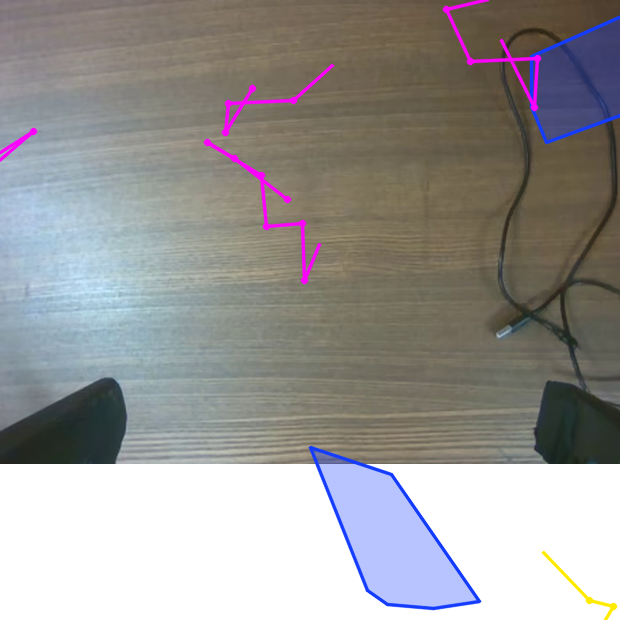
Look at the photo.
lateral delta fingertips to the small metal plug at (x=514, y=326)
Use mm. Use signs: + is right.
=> 149
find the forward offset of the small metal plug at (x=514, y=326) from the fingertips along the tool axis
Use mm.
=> 241
